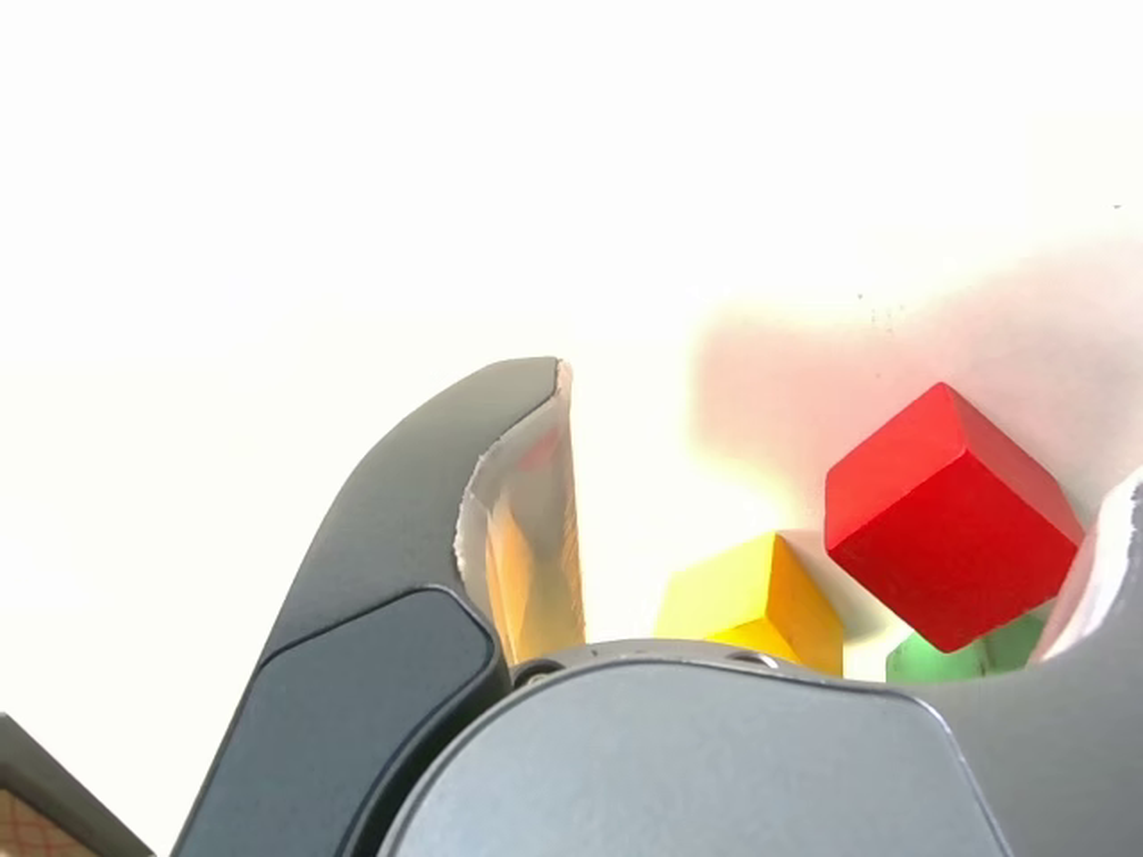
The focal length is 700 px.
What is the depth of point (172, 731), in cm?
40.0
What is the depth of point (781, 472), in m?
0.20
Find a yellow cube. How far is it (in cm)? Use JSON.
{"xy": [752, 597], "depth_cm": 19.2}
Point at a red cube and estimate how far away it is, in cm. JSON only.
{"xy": [951, 525], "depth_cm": 15.4}
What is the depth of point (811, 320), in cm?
18.4
